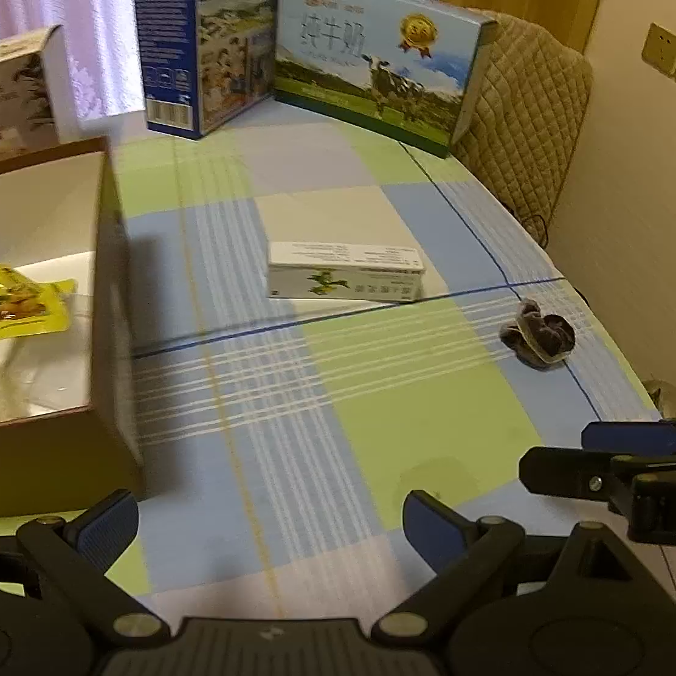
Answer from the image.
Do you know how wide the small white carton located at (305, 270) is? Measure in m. About 0.045 meters
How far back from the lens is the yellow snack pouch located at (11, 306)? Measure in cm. About 29.1 centimeters
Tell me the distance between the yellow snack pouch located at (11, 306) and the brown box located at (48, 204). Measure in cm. About 10.0 centimeters
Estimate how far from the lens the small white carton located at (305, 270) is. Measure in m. About 0.340 meters
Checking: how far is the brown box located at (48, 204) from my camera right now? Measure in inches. About 12.8 inches
